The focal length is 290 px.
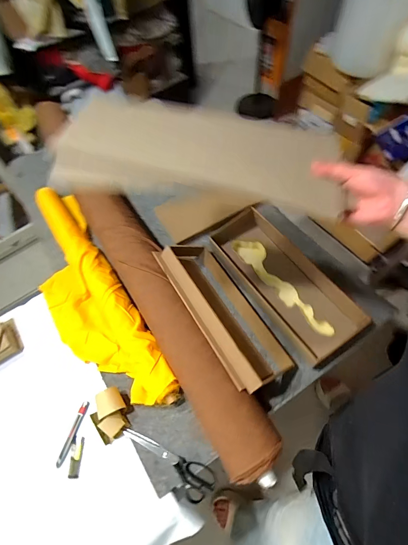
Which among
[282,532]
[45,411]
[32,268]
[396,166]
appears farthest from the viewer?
[32,268]

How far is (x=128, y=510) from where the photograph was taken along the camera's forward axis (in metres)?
0.617

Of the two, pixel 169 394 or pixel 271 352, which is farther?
pixel 271 352

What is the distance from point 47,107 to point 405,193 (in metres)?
1.298

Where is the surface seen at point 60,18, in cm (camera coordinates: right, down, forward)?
(-77.0, -135.7, 157.5)

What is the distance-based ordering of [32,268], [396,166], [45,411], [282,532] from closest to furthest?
[282,532], [45,411], [396,166], [32,268]

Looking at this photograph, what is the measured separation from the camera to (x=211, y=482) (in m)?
0.632

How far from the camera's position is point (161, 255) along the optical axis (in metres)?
0.780

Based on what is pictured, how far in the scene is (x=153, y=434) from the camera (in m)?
0.680

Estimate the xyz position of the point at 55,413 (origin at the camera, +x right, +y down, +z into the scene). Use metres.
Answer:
(-0.364, 0.346, 0.722)

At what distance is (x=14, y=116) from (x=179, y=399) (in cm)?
190.0

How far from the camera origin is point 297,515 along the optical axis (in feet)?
1.825

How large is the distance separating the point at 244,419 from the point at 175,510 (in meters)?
0.253

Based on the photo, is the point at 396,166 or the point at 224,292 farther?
the point at 396,166

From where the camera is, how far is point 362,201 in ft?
1.366

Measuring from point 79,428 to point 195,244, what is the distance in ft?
1.909

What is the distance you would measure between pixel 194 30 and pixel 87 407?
2.547m

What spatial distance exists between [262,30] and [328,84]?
927 millimetres

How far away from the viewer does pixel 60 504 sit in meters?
0.636

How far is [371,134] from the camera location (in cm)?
132.0

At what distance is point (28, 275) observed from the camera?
6.554 ft

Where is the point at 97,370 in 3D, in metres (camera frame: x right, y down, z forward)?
(-0.273, 0.251, 0.755)
